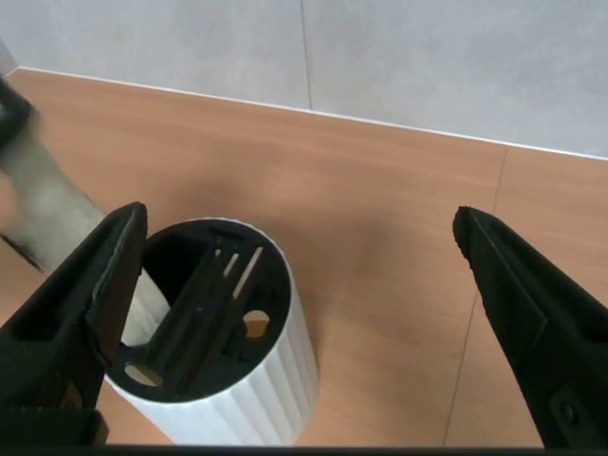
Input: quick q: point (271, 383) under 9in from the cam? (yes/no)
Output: No
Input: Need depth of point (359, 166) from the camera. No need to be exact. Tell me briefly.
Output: Looks like 26in.
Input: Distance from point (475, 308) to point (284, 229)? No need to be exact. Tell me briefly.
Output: Straight line: 10in.
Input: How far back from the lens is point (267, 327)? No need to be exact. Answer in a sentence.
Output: It's roughly 11in from the lens.
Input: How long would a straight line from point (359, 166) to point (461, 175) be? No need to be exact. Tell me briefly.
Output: Estimated: 6in.
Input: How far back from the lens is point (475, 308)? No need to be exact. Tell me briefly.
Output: 20in, roughly.
